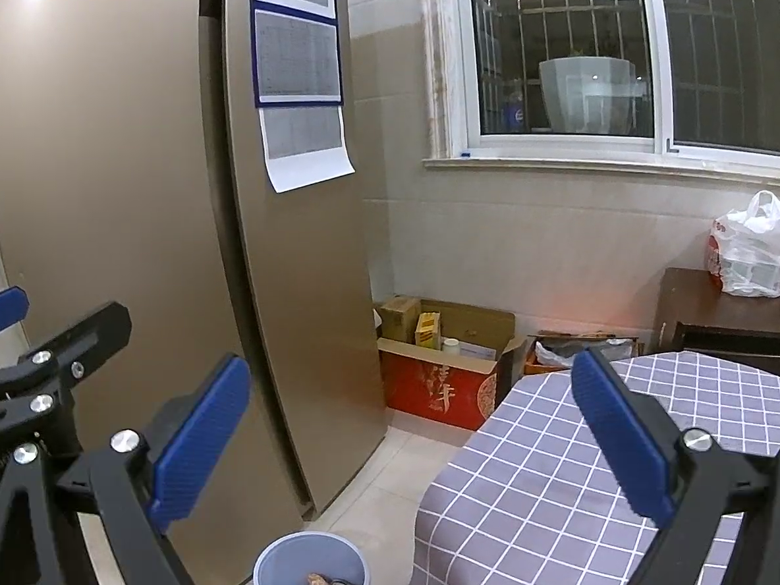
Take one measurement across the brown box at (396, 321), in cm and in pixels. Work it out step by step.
Physical size ≈ 16.1 cm
Endpoints: (394, 340), (400, 296)
Size in the image = √((400 − 394)² + (340 − 296)²) = 44 px
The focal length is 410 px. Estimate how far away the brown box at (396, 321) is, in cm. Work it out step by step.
Depth = focal length × physical size / size in the image = 410 × 16.1 / 44 = 150.0 cm
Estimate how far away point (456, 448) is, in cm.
129.3
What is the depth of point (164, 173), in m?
0.575
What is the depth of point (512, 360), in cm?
130.9
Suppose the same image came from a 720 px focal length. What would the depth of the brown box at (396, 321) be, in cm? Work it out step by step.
Depth = focal length × physical size / size in the image = 720 × 16.1 / 44 = 263.5 cm
